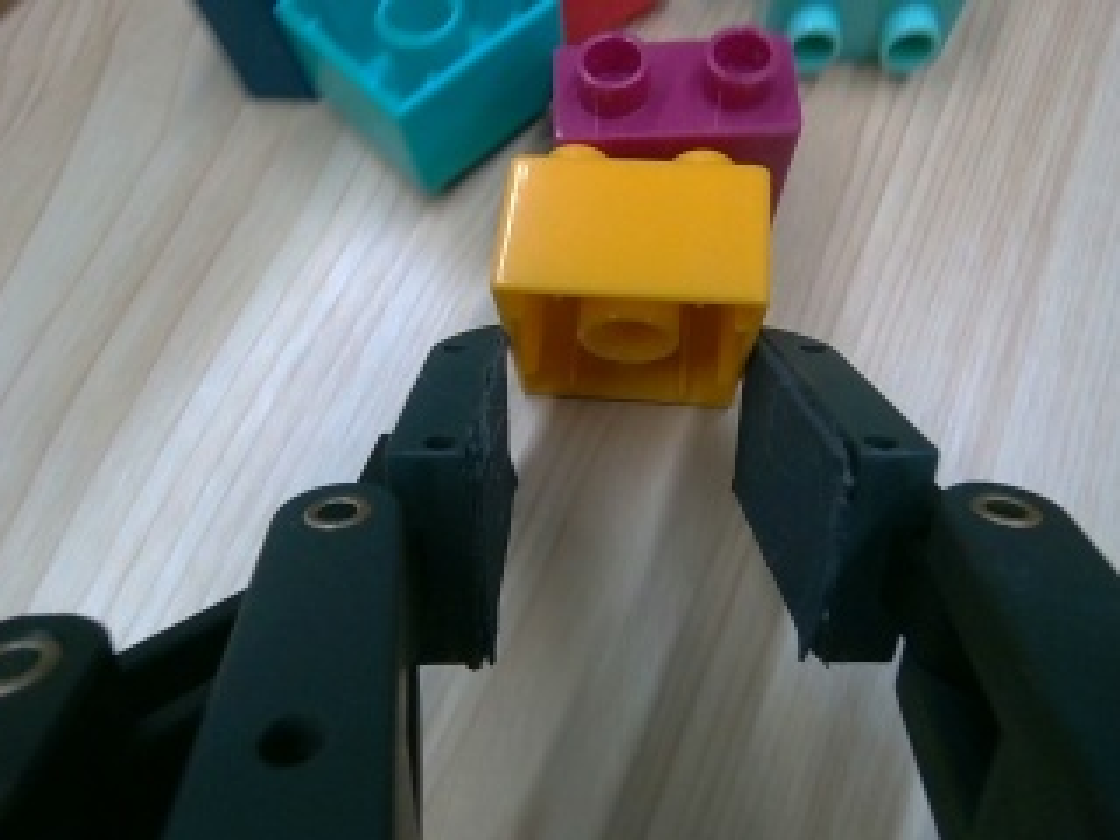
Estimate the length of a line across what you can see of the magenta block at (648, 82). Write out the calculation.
Actual size ~ 3.3 cm
Opposite edges: (558, 56), (800, 127)
Size in the image = sqrt((800 - 558)**2 + (127 - 56)**2) = 252 px
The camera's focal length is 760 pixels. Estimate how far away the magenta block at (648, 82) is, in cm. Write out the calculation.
Depth = focal length * actual size / size in the image = 760 * 3.3 / 252 = 10.0 cm
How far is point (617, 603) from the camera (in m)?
0.106
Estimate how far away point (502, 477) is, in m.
0.092
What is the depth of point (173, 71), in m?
0.142
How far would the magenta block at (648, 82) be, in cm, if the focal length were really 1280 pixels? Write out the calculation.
Depth = focal length * actual size / size in the image = 1280 * 3.3 / 252 = 16.8 cm
